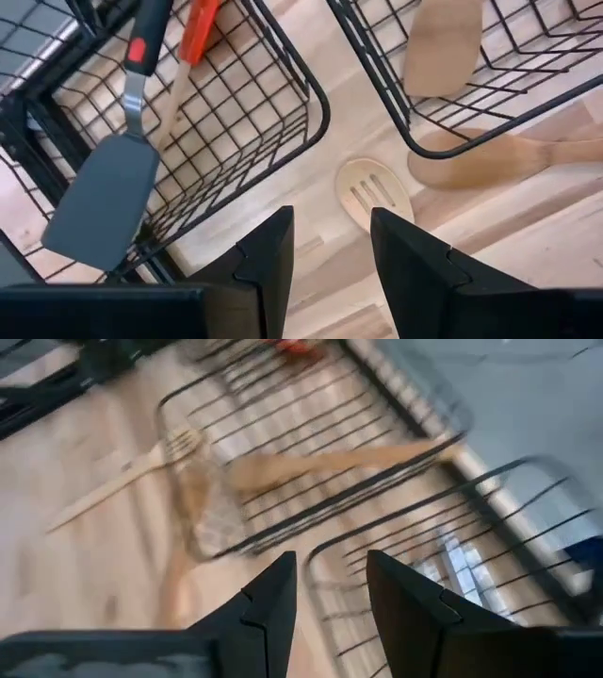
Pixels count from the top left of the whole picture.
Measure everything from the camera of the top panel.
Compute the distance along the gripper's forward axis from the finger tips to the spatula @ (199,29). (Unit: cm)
20.9

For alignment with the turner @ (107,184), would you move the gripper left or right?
left

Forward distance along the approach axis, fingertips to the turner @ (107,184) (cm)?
16.7

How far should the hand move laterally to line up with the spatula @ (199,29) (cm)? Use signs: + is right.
-10.6

